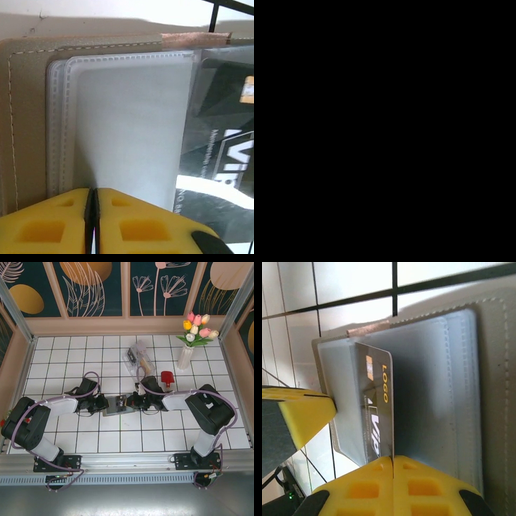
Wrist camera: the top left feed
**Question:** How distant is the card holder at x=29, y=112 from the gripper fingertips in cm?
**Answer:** 3.9 centimeters

